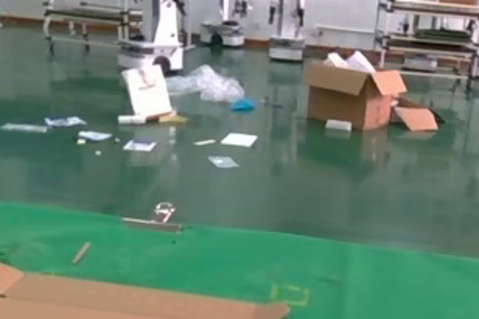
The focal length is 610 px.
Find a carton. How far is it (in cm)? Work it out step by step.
Position in the image: (355, 97)
Endpoints: (310, 93), (391, 102)
Apparent size = √((391 − 310)² + (102 − 93)²) = 81 px
True size ≈ 57.4 cm
Distance = focal length × true size / apparent size = 610 × 57.4 / 81 = 432.3 cm
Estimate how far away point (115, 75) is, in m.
4.98
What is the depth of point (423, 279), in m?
0.68
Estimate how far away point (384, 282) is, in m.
0.67
